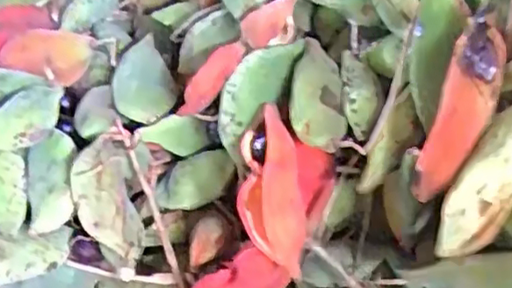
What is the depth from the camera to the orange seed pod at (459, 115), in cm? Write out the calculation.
Edge pixels: (489, 6), (424, 202)
True size across the line of sight ≈ 11.4 cm
Size in the image = √((489 − 424)² + (202 − 6)²) = 206 px
Focal length ≈ 620 px
Depth = focal length × true size / size in the image = 620 × 11.4 / 206 = 34.3 cm
